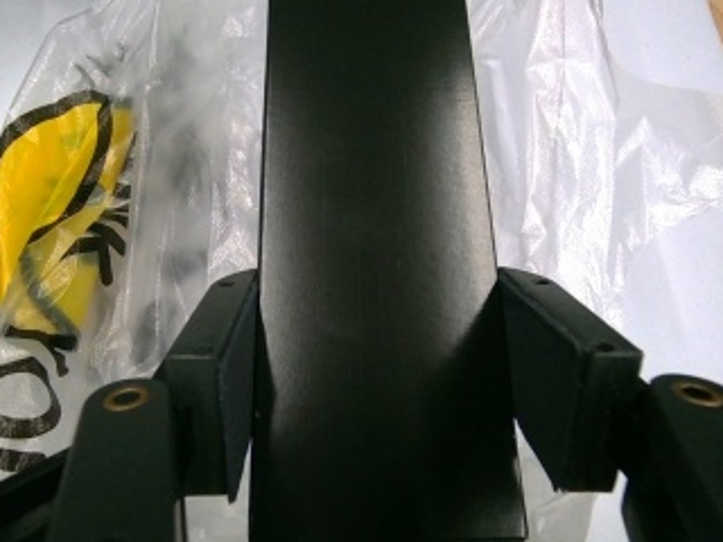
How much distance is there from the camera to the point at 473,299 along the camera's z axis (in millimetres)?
94

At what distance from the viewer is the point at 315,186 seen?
0.099 meters

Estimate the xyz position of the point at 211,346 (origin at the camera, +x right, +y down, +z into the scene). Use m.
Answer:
(-0.021, 0.011, 0.069)

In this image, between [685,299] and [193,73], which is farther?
[685,299]

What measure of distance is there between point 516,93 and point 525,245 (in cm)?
8.9

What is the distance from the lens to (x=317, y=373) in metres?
0.087

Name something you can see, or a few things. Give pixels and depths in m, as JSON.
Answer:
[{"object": "bar", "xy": [371, 170], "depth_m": 0.102}, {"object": "bag", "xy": [73, 204], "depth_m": 0.196}]

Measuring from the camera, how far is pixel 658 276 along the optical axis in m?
0.290

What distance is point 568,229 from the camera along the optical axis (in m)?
0.222

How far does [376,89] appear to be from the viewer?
4.42 inches

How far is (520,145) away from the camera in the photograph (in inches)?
9.63

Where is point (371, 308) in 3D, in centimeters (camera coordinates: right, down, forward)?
(0.2, 0.7, 9.2)

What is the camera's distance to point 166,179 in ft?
0.669

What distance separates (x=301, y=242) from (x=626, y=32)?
14.12 inches

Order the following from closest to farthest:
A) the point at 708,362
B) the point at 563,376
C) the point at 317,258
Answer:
the point at 563,376
the point at 317,258
the point at 708,362

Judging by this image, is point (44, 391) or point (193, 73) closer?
point (44, 391)

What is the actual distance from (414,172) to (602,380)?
5.4cm

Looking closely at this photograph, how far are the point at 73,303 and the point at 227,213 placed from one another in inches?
2.94
